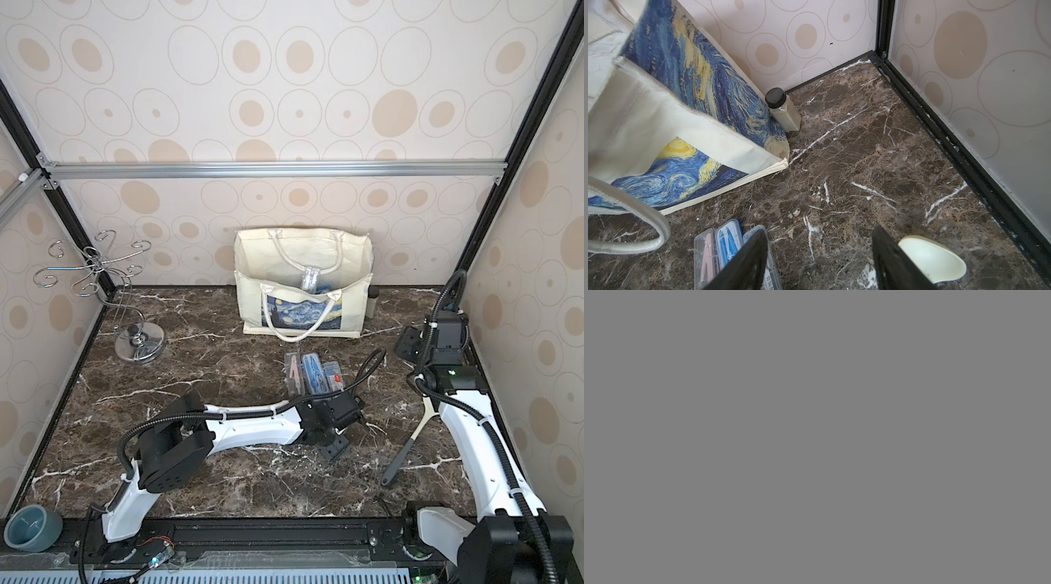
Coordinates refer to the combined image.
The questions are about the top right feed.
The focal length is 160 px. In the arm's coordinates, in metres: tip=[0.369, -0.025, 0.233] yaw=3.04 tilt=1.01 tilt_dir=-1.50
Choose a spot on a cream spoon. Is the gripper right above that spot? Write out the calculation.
Cream spoon: at (930, 258)
Spot straight below the gripper: (851, 242)
Error right in the picture ~ 0.109 m
Error up in the picture ~ -0.019 m
Picture right, in the arm's axes = (cos(yaw), sin(yaw)) = (cos(3.04), sin(3.04)) = (-0.995, 0.101)
Picture up, in the arm's axes = (-sin(yaw), cos(yaw)) = (-0.101, -0.995)
Move = error right * picture right + error up * picture up = 0.109 * (-0.995, 0.101) + (-0.019) * (-0.101, -0.995) = (-0.107, 0.030) m
New position = tip + move = (0.369, -0.025) + (-0.107, 0.030) = (0.262, 0.005) m
Length of the move = sqrt((-0.107)**2 + 0.030**2) = 0.111 m
Lined up (within 0.02 m)? 0.111 >= 0.02, so no
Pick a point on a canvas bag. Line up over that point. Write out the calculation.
Canvas bag: at (637, 120)
Spot straight below the gripper: (851, 242)
Error right in the picture ~ -0.168 m
Error up in the picture ~ 0.087 m
Picture right, in the arm's axes = (cos(yaw), sin(yaw)) = (cos(3.04), sin(3.04)) = (-0.995, 0.101)
Picture up, in the arm's axes = (-sin(yaw), cos(yaw)) = (-0.101, -0.995)
Move = error right * picture right + error up * picture up = -0.168 * (-0.995, 0.101) + 0.087 * (-0.101, -0.995) = (0.158, -0.104) m
New position = tip + move = (0.369, -0.025) + (0.158, -0.104) = (0.527, -0.129) m
Length of the move = sqrt(0.158**2 + (-0.104)**2) = 0.189 m
Lined up before moving (within 0.02 m)? 0.189 >= 0.02, so no
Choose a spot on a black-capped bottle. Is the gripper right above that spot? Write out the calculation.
Black-capped bottle: at (783, 110)
Spot straight below the gripper: (851, 242)
Error right in the picture ~ -0.112 m
Error up in the picture ~ 0.222 m
Picture right, in the arm's axes = (cos(yaw), sin(yaw)) = (cos(3.04), sin(3.04)) = (-0.995, 0.101)
Picture up, in the arm's axes = (-sin(yaw), cos(yaw)) = (-0.101, -0.995)
Move = error right * picture right + error up * picture up = -0.112 * (-0.995, 0.101) + 0.222 * (-0.101, -0.995) = (0.089, -0.232) m
New position = tip + move = (0.369, -0.025) + (0.089, -0.232) = (0.458, -0.257) m
Length of the move = sqrt(0.089**2 + (-0.232)**2) = 0.248 m
Lined up (within 0.02 m)? 0.248 >= 0.02, so no
